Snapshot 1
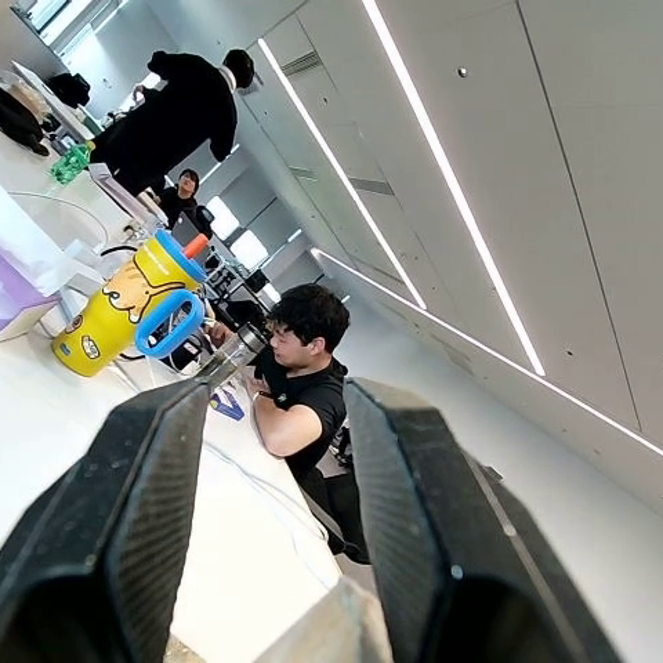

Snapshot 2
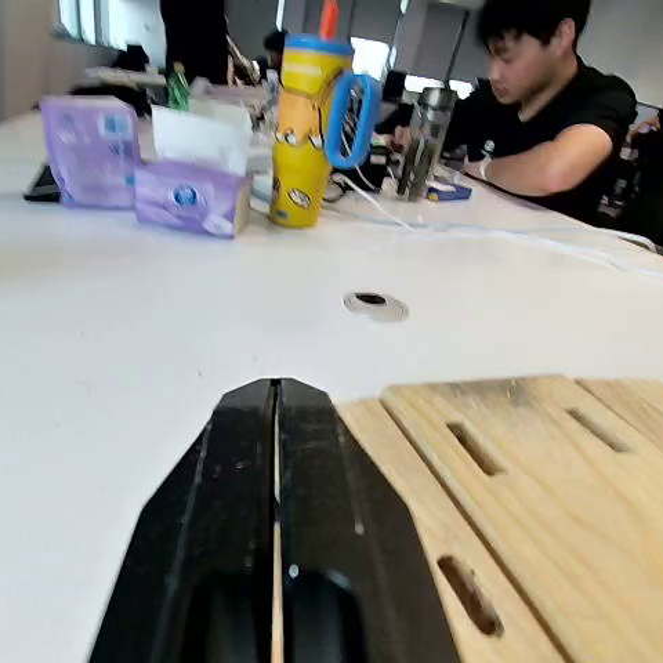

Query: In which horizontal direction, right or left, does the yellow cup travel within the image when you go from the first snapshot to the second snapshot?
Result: Right.
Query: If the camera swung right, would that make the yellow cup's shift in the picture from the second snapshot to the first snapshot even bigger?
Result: Yes.
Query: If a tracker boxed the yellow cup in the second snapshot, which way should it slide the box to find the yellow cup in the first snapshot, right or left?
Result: Left.
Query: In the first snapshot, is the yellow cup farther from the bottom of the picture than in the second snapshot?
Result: No.
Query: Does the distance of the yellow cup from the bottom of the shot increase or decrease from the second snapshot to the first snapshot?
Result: Decrease.
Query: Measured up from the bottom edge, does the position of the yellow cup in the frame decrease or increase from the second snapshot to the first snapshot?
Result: Decrease.
